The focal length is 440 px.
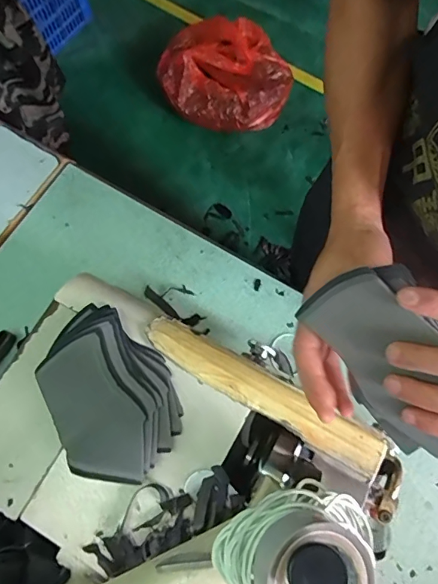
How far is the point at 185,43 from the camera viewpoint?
1426 mm

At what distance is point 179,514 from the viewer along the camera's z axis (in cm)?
37.6

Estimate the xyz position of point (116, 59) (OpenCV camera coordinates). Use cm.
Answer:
(-36.1, -82.1, 157.1)

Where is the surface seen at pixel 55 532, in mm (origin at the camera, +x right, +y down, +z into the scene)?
(-139, 205, 379)

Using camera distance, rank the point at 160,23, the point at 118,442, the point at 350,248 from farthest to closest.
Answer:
the point at 160,23 → the point at 118,442 → the point at 350,248

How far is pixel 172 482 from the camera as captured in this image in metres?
0.385

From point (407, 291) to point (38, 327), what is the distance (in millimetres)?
330

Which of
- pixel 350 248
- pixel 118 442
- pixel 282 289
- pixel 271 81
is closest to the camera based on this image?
pixel 350 248

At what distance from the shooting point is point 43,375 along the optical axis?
40.2cm

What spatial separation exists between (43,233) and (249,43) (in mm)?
1131

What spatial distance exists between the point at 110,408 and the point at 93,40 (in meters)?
1.617

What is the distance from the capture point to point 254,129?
1.465 metres

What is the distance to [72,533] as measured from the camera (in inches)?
14.85

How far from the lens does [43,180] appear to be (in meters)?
0.634

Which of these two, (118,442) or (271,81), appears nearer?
(118,442)

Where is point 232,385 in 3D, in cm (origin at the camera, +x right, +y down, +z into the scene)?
(1.2, 8.5, 40.8)

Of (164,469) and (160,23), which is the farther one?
(160,23)

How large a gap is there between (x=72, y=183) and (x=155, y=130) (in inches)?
37.67

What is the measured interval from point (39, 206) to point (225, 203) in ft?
2.817

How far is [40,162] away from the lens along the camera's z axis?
637 millimetres

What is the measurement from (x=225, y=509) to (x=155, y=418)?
96 mm

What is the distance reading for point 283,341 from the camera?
55.7cm

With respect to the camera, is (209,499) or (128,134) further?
(128,134)
